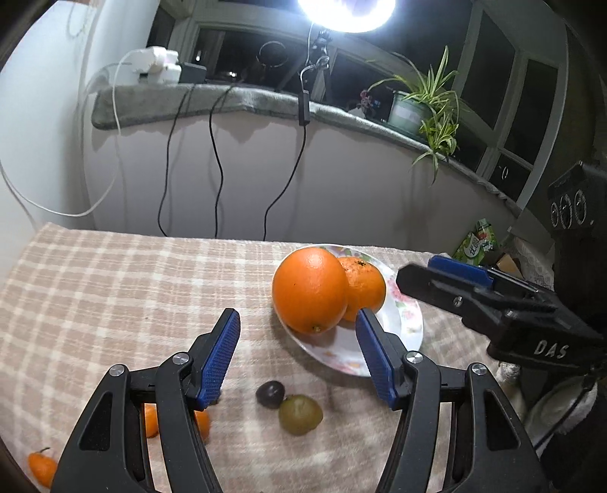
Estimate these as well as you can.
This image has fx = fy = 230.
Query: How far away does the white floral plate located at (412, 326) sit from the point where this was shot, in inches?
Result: 9.3 in from the camera.
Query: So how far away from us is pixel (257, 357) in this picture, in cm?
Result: Roughly 19.6 cm from the viewpoint.
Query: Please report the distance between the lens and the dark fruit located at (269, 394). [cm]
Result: Around 15.5 cm.
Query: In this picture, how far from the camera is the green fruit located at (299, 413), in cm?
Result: 14.1 cm.
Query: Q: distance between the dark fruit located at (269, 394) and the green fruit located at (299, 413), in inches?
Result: Best guess: 1.1 in.
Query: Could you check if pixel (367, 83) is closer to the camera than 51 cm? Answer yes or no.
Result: No.
